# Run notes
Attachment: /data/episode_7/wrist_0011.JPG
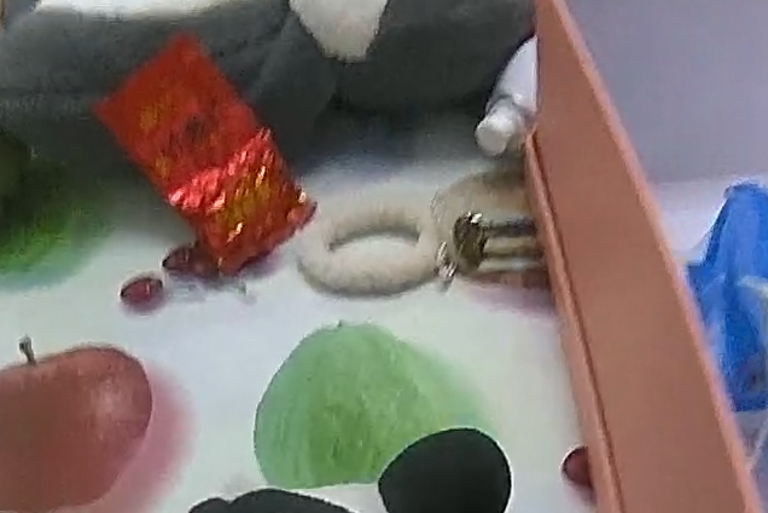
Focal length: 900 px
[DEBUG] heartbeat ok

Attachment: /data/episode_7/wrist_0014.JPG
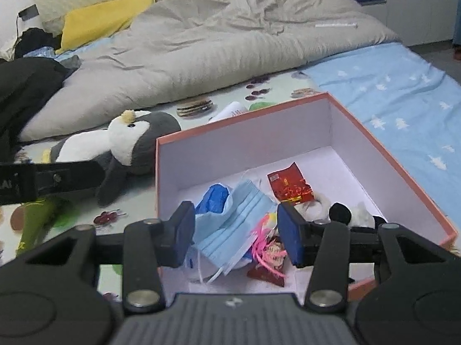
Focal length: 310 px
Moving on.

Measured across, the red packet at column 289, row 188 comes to 6 cm.
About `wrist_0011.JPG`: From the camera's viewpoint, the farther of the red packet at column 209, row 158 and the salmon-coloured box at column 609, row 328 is the red packet.
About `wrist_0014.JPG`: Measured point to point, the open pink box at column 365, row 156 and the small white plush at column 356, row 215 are 10 cm apart.
